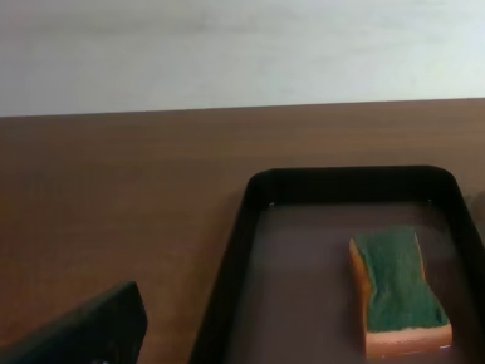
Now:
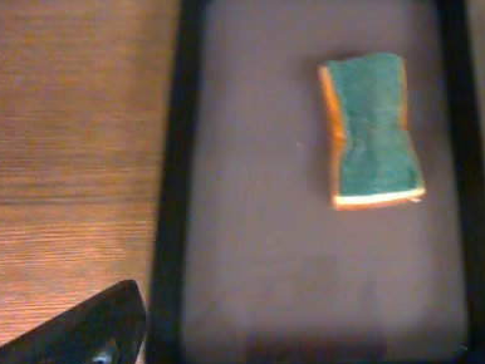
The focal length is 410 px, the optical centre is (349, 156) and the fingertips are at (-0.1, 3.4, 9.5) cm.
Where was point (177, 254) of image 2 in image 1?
out of view
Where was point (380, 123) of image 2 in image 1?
[401, 271]
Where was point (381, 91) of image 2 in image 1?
[400, 249]
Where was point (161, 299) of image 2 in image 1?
out of view
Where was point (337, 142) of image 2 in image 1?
[364, 294]
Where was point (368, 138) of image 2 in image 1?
[392, 283]
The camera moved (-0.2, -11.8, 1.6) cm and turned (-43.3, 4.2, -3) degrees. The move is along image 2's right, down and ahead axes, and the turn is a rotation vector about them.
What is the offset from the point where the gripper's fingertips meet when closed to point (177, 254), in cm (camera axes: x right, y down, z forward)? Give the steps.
Match in image 1: out of view, so can't triangulate
Depth ≈ 24.5 cm
Right of the camera = (x - centre x) × depth / focal length = (177 - 349) × 24.5 / 410 = -10.3 cm
Down from the camera = (y - centre y) × depth / focal length = (254 - 156) × 24.5 / 410 = 5.9 cm
From the fingertips = (right, down, depth) - fingertips = (-10.3, 5.9, 24.5) - (-0.1, 3.4, 9.5) = (-10.2, 2.5, 15.0) cm
Between the fingers? no
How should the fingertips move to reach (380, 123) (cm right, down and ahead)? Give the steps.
Match in image 1: (401, 271)
Lens distortion: small
With the camera's turn undone = (401, 271) rotated by (43.3, -4.2, 3) degrees = (375, -56)
Parallax in y = -56 - 123 = -179 px
Pixels from centre = -56 - 156 = -212 px
Depth = (focal length × move down - pixels from centre × move ahead) / parallax = (410 × (-11.8) - (-212) × 1.6) / (-179) = (-4838 - (-339.2)) / (-179) = -4498.8 / (-179) = 25.1 cm
Right of the camera = (x - centre x) × depth / focal length = (380 - 349) × 25.1 / 410 = 1.9 cm
Down from the camera = (y - centre y) × depth / focal length = (123 - 156) × 25.1 / 410 = -2.0 cm
From the fingertips = (right, down, depth) - fingertips = (1.9, -2.0, 25.1) - (-0.1, 3.4, 9.5) = (2.0, -5.4, 15.6) cm
Between the fingers? no
